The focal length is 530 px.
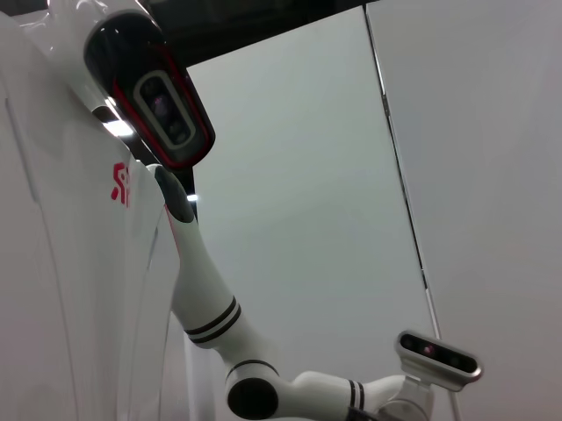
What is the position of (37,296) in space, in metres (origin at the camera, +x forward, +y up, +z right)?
(0.245, -0.038, -0.114)

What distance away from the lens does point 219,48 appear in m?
3.810

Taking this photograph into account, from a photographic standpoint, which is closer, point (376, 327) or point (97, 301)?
point (97, 301)

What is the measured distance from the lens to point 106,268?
1.014ft

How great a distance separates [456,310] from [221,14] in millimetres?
3117

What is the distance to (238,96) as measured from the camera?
1.061 meters

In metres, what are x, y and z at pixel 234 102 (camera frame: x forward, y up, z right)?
(1.060, 0.221, -0.104)

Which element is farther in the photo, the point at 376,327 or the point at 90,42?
the point at 376,327

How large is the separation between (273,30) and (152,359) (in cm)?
362.1

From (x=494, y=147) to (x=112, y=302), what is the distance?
764 mm

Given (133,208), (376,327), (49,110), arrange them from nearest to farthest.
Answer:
(49,110)
(133,208)
(376,327)

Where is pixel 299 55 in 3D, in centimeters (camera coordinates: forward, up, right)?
(104.1, 30.7, 2.5)

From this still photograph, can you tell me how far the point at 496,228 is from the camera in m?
0.866

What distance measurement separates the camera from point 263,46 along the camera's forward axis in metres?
1.069

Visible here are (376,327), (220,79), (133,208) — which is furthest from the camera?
(220,79)

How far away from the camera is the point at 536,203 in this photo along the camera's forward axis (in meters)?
0.866

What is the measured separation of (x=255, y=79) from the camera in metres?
1.058

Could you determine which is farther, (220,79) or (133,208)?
(220,79)

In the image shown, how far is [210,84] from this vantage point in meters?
1.086

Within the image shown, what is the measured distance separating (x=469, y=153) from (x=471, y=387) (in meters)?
0.382

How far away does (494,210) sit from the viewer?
87.5cm

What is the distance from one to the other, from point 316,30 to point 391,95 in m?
0.206

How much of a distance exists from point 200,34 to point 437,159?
3.063m
